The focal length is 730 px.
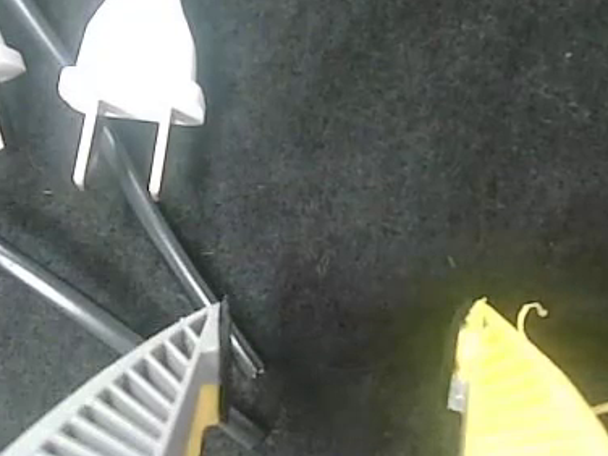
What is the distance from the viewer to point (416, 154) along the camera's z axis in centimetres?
12.8

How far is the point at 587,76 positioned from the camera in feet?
0.40

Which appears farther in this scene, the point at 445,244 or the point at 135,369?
the point at 445,244

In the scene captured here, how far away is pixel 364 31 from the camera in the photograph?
130 millimetres

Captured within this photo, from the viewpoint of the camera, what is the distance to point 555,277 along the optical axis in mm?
124

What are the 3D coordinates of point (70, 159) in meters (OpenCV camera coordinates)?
(-0.044, -0.013, 0.139)

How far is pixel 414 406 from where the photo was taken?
0.13 metres

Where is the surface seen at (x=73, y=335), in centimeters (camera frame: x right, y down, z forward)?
(-4.4, 2.1, 14.1)

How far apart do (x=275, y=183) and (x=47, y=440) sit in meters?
0.06

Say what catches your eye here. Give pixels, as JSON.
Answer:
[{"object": "cord", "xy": [172, 256]}]

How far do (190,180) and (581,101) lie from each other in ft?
0.23

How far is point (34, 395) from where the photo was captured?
143 mm

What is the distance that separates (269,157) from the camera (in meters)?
0.13

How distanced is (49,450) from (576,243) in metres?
0.09

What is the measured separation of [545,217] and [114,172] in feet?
0.25

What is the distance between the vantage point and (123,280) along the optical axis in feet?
0.45

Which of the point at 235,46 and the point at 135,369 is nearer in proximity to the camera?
the point at 135,369
